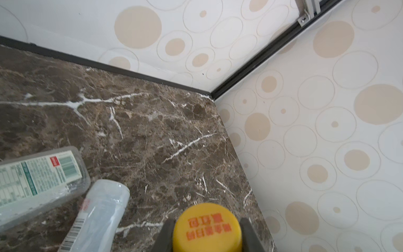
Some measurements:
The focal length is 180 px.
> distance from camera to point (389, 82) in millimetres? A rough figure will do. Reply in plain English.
Around 474 mm.
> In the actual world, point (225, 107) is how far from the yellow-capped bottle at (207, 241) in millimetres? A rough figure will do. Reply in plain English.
It comes to 734 mm.
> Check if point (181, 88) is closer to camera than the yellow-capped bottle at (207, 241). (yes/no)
No.
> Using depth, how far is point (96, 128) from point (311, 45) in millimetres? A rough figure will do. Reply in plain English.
Somewhere around 670 mm.
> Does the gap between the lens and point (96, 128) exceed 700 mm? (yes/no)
No.
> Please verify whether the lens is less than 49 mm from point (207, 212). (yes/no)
No.
